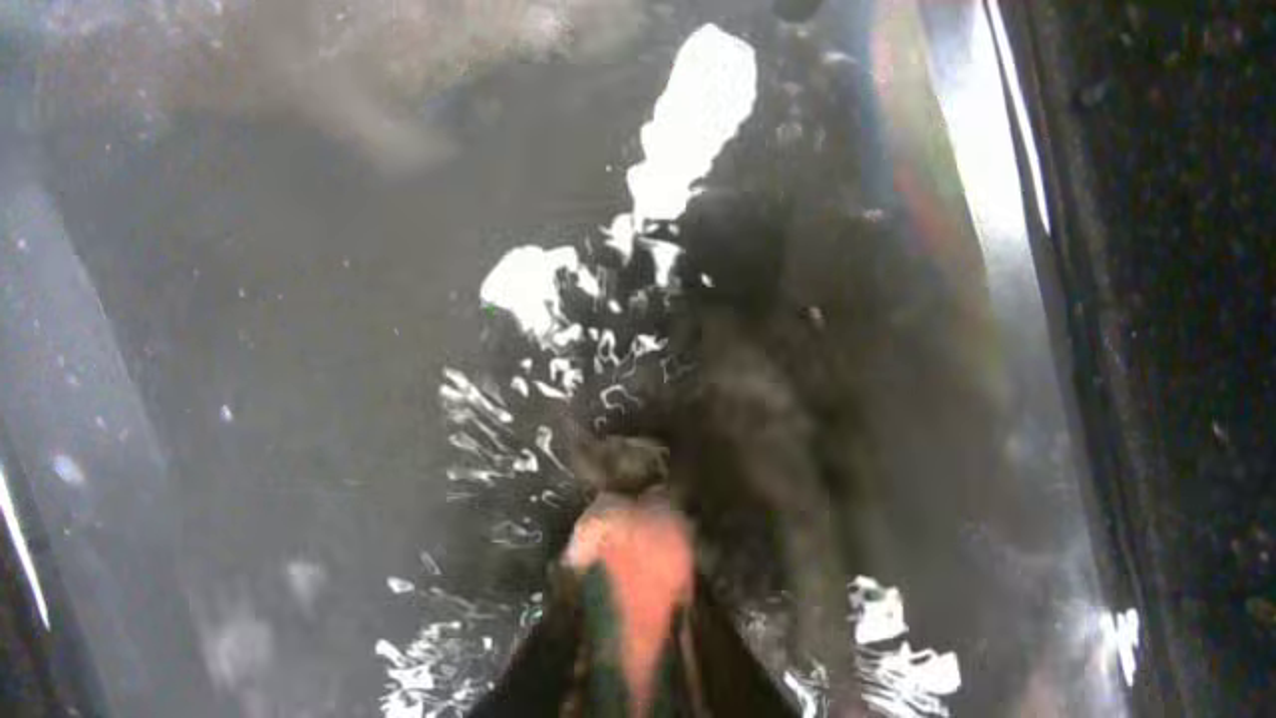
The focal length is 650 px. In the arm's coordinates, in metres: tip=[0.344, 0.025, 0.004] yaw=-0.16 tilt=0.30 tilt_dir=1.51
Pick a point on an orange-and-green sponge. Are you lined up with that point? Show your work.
Orange-and-green sponge: at (637, 569)
Where the gripper would land: (632, 567)
Offset right in the picture ≈ 0.001 m
Offset up in the picture ≈ 0.007 m
Picture right, in the arm's axes = (cos(yaw), sin(yaw)) = (cos(-0.16), sin(-0.16)) = (0.987, -0.159)
Picture up, in the arm's axes = (-sin(yaw), cos(yaw)) = (0.159, 0.987)
Move = offset right × picture right + offset up × picture up = 0.001 × (0.987, -0.159) + 0.007 × (0.159, 0.987) = (0.002, 0.007) m
Goal = tip + move = (0.344, 0.025) + (0.002, 0.007) = (0.346, 0.032) m
Length of the move = √(0.002² + 0.007²) = 0.007 m
Lined up (within 0.02 m)? 0.007 < 0.02, so yes
